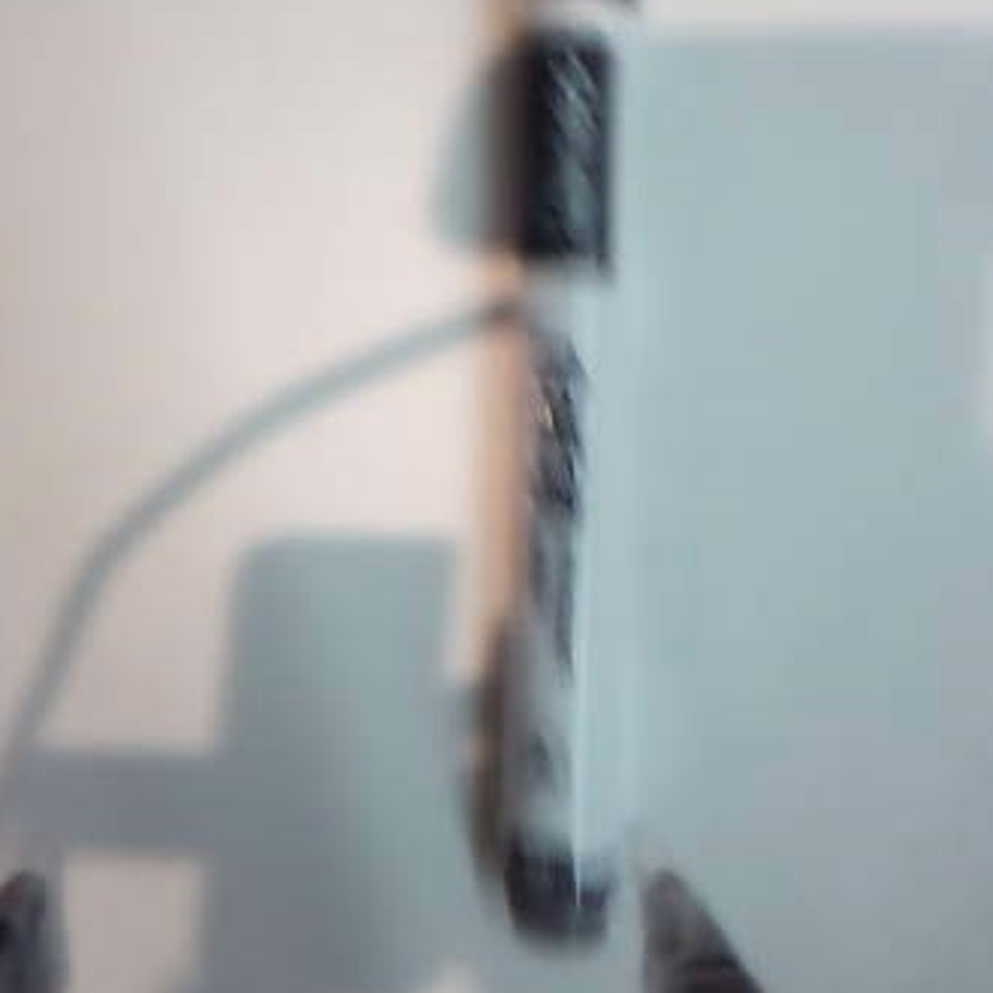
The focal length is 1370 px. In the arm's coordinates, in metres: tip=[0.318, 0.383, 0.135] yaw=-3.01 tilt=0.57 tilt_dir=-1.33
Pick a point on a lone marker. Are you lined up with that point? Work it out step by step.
Lone marker: pixel (553, 345)
Where the gripper would land: (460, 657)
Offset right in the image: about 0.011 m
Offset up in the image: about 0.041 m
Image right, in the arm's axes = (cos(yaw), sin(yaw)) = (cos(-3.01), sin(-3.01)) = (-0.991, -0.131)
Image up, in the arm's axes = (-sin(yaw), cos(yaw)) = (0.131, -0.991)
Move = offset right * image right + offset up * image up = 0.011 * (-0.991, -0.131) + 0.041 * (0.131, -0.991) = (-0.006, -0.042) m
New position = tip + move = (0.318, 0.383) + (-0.006, -0.042) = (0.312, 0.341) m
Length of the move = sqrt((-0.006)^2 + (-0.042)^2) = 0.042 m
Lined up (within 0.02 m)? 0.042 >= 0.02, so no
